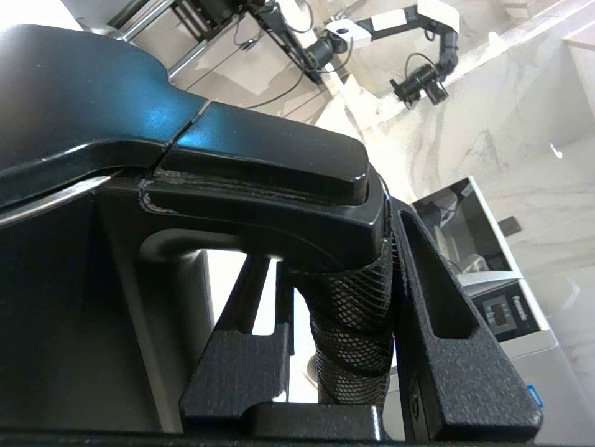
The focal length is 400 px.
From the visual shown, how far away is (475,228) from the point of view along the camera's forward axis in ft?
2.248

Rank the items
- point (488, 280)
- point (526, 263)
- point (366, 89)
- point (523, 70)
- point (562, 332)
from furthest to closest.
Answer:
point (366, 89) > point (523, 70) > point (526, 263) > point (562, 332) > point (488, 280)

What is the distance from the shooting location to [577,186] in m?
1.205

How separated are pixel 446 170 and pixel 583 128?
1.591 feet

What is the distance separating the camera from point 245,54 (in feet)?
4.634

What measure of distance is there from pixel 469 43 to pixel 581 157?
78.0cm

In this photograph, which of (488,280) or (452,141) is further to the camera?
(452,141)

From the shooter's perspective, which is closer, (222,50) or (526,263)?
(526,263)

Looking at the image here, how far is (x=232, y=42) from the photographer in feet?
4.479

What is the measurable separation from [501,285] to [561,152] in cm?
113.2

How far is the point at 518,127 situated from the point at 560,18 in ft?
1.178

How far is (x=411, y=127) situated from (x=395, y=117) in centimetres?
7.2

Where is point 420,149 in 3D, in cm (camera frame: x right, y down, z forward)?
(48.8, -28.8, 156.2)

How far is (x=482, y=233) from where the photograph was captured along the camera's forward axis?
0.659 meters

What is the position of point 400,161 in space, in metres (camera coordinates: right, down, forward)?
(0.419, -0.247, 1.602)

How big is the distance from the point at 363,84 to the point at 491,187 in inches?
33.97

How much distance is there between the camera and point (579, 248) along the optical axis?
1.014 metres

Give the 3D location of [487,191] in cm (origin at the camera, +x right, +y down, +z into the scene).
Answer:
(70.6, -11.7, 145.6)

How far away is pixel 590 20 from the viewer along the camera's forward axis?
1.234 metres

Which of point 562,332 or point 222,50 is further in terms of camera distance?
point 222,50

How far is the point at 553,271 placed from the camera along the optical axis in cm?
100.4

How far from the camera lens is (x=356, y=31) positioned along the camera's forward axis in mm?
1216

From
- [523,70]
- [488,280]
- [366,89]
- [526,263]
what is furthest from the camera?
[366,89]
